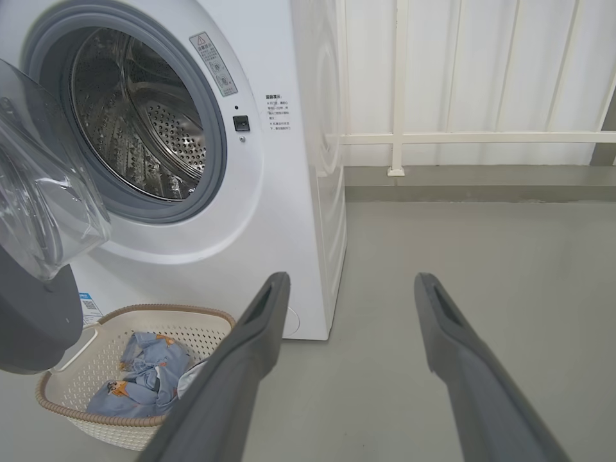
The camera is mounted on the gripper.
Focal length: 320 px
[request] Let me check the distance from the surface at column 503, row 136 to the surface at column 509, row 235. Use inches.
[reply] The vector from the surface at column 503, row 136 to the surface at column 509, row 235 has a length of 16.8 inches.
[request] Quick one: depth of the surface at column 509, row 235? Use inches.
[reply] The range from the camera to the surface at column 509, row 235 is 37.8 inches.
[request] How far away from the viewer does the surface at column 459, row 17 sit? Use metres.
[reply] Looking through the camera, the surface at column 459, row 17 is about 1.031 metres away.
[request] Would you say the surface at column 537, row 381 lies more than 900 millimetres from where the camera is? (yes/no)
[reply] no
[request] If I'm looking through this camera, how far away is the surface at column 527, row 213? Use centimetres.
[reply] Relative to the camera, the surface at column 527, row 213 sits at a depth of 106.8 centimetres.
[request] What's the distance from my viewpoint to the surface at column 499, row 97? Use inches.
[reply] In camera coordinates, the surface at column 499, row 97 has a depth of 44.4 inches.
